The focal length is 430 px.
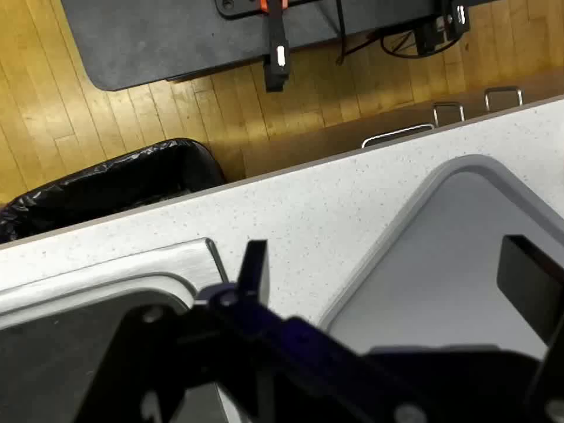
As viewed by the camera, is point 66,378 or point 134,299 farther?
point 66,378

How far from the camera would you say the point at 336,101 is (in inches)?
51.27

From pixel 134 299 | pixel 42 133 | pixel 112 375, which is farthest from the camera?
pixel 42 133

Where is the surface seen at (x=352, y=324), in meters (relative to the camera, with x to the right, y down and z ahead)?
(0.082, 0.131, 0.494)

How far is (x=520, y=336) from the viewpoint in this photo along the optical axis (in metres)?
0.522

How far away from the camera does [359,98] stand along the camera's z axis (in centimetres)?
130.5

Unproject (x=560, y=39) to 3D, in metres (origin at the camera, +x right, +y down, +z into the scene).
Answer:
(0.885, -0.549, 1.315)

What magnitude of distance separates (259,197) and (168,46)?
0.183 meters

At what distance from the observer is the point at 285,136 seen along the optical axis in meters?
1.315

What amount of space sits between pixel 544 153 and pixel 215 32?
1.279ft

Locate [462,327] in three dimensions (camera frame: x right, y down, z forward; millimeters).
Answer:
(218, 140, 510)

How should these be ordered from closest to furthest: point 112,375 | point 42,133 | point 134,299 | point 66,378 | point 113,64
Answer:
point 112,375 → point 113,64 → point 134,299 → point 66,378 → point 42,133

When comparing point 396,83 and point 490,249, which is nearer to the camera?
point 490,249

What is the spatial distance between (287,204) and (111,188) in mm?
481

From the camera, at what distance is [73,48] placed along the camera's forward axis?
47.51 inches

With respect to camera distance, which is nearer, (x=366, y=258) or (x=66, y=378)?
(x=366, y=258)

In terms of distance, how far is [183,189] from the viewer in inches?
33.45

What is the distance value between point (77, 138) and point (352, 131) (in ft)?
2.581

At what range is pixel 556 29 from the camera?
51.48 inches

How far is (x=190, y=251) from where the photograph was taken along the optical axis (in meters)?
0.456

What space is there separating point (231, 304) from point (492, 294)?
1.581ft

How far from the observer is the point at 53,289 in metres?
0.451

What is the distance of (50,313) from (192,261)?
0.157 metres
